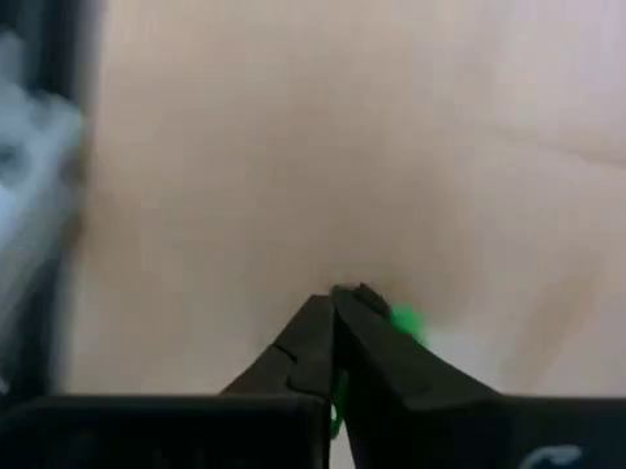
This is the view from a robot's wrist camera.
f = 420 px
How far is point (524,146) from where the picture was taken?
7.3 cm
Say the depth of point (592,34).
6.8 cm
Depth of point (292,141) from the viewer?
7.2 cm
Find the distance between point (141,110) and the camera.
7.0 cm
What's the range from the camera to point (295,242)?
7.8 cm
